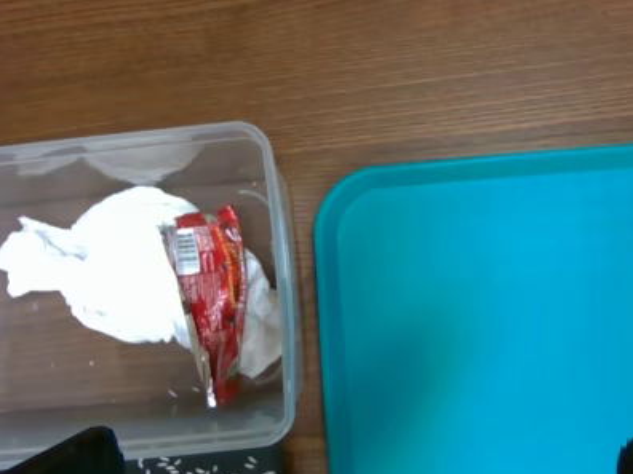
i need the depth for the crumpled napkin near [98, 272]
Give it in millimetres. 367 mm
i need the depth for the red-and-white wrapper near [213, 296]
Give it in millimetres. 357 mm
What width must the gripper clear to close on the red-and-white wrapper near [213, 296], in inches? 1.7 in
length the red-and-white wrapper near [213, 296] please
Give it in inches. 4.9 in
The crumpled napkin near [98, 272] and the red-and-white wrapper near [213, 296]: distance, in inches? 3.4 in
